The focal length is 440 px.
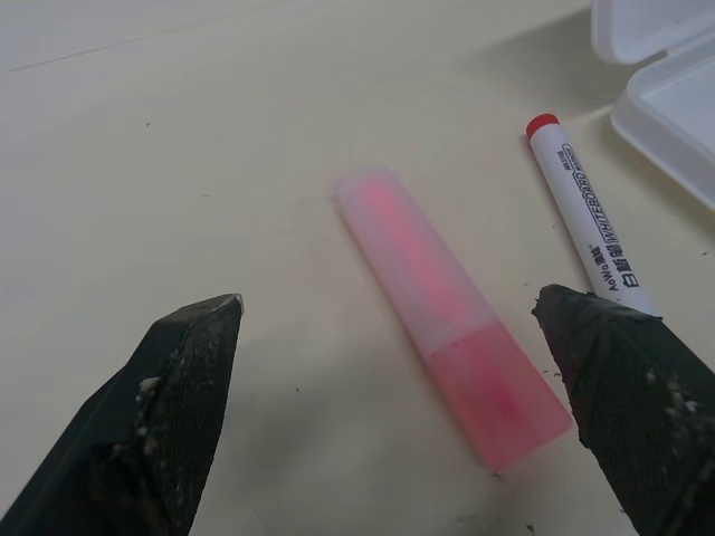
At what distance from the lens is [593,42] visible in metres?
0.174

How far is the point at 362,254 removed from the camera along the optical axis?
16.0 cm

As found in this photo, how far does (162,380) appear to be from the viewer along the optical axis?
6.4 cm

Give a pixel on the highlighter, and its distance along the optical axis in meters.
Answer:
[447,318], 0.136 meters

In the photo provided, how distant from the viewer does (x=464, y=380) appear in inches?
4.92

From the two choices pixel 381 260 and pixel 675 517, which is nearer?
pixel 675 517

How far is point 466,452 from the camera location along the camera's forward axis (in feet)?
0.406

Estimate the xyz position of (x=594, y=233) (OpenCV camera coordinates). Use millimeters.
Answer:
(81, -13, 150)

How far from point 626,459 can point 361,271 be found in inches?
3.97

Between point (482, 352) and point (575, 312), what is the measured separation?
48mm

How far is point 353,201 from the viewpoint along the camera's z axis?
0.541ft

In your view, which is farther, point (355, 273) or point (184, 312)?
point (355, 273)

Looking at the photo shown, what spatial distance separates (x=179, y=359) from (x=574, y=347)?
0.072m

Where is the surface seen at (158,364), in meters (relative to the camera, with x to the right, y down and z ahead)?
(-0.030, 0.014, 0.067)

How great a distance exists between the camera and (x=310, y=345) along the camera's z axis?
0.465 feet

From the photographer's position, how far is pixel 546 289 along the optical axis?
3.99 inches

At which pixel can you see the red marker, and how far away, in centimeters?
(589,217), 15.4 centimeters

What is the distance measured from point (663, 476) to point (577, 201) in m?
0.115

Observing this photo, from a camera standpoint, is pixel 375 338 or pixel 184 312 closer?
pixel 184 312
